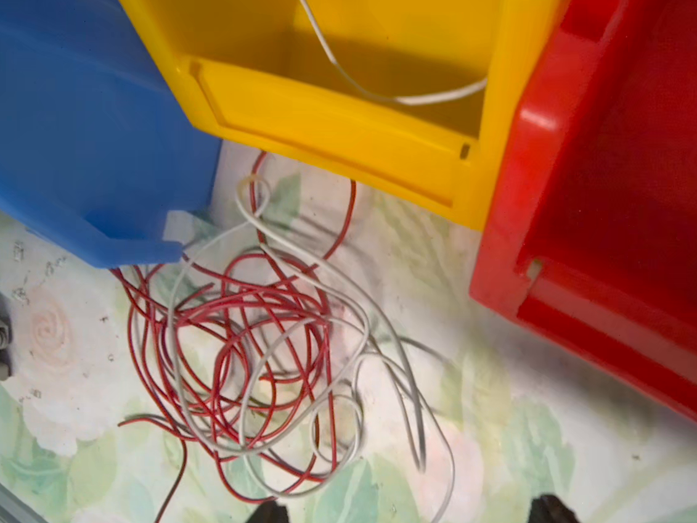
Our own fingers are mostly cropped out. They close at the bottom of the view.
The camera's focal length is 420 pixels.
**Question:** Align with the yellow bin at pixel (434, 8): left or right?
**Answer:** Right.

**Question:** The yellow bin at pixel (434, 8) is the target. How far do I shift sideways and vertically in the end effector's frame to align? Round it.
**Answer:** Right: 0.01 meters, up: 0.10 meters.

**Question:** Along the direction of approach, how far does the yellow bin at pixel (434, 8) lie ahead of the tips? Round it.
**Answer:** 0.11 meters.

